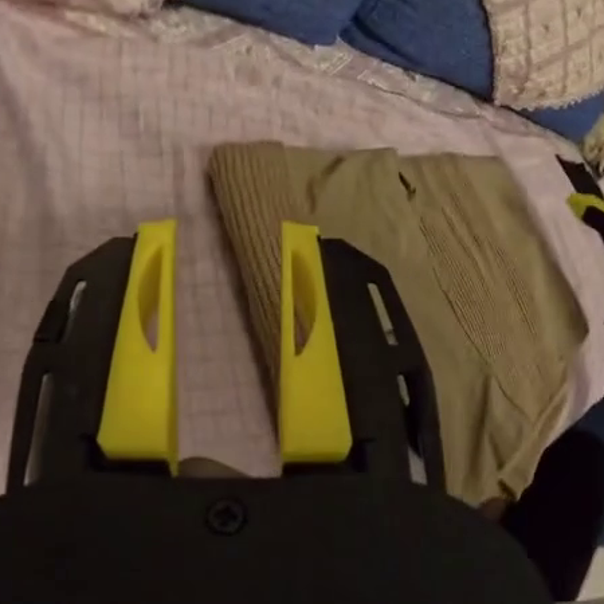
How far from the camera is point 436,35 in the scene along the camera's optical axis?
62.7 centimetres

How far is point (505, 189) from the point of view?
2.172 ft

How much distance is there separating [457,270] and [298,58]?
42.8 cm

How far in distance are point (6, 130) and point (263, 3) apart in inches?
17.07

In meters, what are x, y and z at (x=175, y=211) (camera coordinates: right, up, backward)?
(-0.121, 0.085, -0.339)

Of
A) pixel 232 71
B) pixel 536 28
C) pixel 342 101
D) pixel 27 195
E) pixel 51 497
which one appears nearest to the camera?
pixel 51 497

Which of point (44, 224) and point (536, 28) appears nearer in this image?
point (44, 224)

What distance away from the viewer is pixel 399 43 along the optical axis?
64.7 cm

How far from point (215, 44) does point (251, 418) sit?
50.9cm

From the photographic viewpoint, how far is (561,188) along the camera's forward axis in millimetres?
887

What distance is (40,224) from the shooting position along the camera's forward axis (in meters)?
0.27

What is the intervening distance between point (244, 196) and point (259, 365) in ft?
0.51

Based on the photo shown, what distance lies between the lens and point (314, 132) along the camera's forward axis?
46.3cm

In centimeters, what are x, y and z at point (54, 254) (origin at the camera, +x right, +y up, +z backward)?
(-20.4, 3.3, -26.7)

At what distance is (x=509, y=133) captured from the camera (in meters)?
0.87

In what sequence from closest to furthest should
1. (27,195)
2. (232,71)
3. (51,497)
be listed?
(51,497), (27,195), (232,71)

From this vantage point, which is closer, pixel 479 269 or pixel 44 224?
pixel 44 224

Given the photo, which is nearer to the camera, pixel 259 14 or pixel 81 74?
pixel 81 74

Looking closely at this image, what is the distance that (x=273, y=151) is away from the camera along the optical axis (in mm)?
349

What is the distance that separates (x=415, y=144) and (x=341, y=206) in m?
0.29

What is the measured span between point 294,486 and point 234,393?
0.27m

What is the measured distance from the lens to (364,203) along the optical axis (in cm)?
39.8

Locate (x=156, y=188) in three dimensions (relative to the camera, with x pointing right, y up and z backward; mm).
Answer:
(-141, 108, -336)
